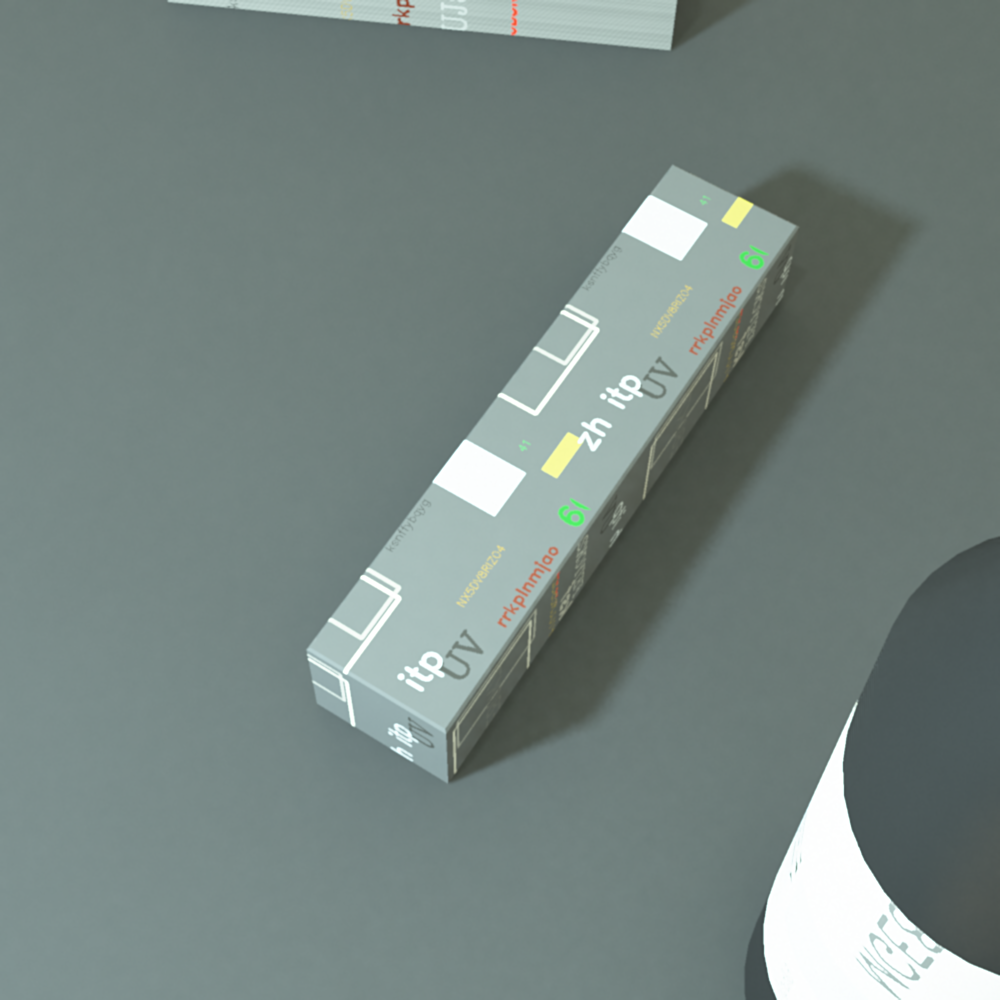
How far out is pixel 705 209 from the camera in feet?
1.843

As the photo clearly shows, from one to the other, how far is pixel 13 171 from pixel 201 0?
0.307 ft

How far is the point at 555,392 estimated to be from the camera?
529mm

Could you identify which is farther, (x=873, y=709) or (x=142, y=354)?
(x=142, y=354)

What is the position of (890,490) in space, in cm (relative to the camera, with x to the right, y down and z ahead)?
(11.8, -0.3, 55.8)

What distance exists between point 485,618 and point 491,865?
0.068 metres

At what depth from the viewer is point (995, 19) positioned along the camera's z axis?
0.652 m

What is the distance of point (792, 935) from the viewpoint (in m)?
0.414

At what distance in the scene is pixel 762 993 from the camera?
1.504 feet

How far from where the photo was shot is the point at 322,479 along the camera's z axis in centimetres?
55.8

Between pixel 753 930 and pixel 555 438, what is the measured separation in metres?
0.145

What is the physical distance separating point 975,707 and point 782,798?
0.217m

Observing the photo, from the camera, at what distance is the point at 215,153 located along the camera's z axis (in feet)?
2.031

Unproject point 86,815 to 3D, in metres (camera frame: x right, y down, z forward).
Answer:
(-0.113, 0.086, 0.506)

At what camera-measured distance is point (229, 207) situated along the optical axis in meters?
0.608

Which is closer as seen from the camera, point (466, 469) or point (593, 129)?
point (466, 469)

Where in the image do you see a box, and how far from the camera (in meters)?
(551, 474), 0.516 meters
